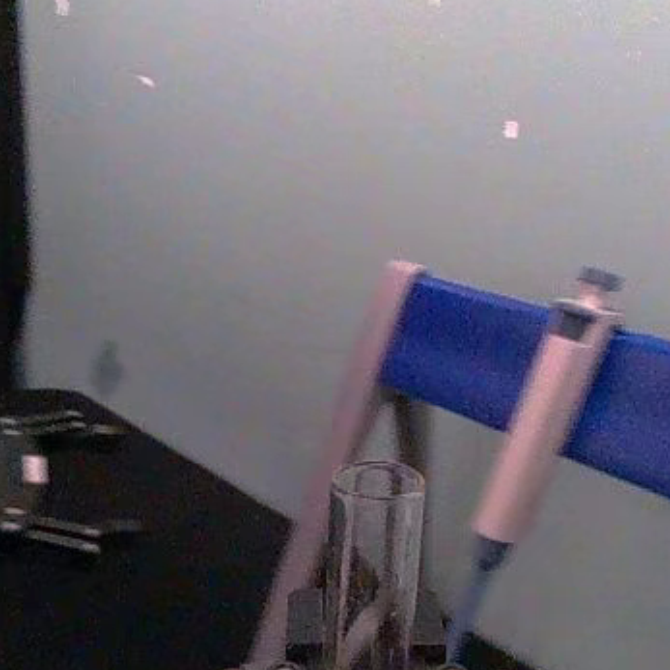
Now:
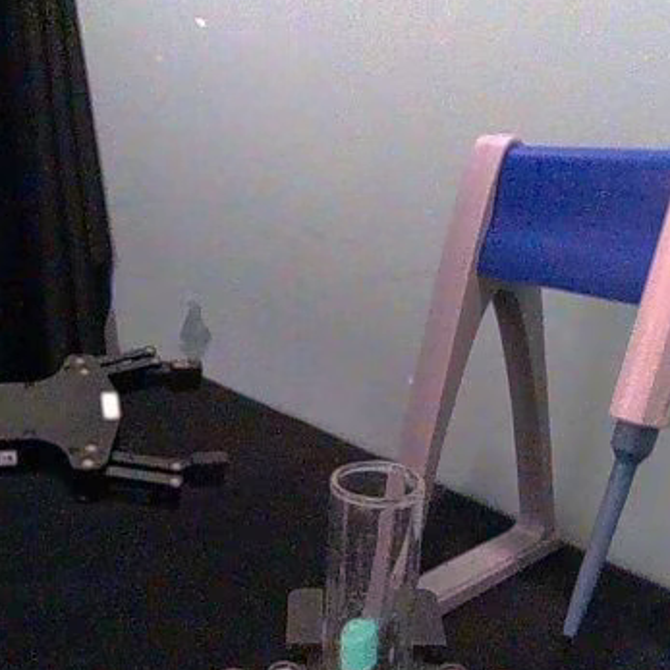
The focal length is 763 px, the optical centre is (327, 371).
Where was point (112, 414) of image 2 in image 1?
[37, 477]
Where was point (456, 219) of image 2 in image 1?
[366, 331]
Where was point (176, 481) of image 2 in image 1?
[93, 547]
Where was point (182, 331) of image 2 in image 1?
[96, 364]
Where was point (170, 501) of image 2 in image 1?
[84, 563]
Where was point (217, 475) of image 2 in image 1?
[131, 541]
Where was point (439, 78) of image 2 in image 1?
[363, 182]
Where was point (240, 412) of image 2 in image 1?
[146, 454]
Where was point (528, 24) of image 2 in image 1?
[445, 154]
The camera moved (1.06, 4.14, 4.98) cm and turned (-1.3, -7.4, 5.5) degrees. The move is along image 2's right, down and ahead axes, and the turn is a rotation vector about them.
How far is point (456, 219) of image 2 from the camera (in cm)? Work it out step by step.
Match in image 1: (366, 331)
Lens distortion: small
Corrected for the turn = (366, 331) rotated by (1.3, 7.4, -5.5) degrees = (461, 305)
Disparity in y = 305 - 219 = 86 px
Pixels from centre = 305 - 371 = -66 px
Depth = (focal length * move down - pixels from centre * move ahead) / disparity = (763 * 4.14 - (-66) * 4.98) / 86 = (3158.82 - (-328.68)) / 86 = 3487.5 / 86 = 40.6 cm
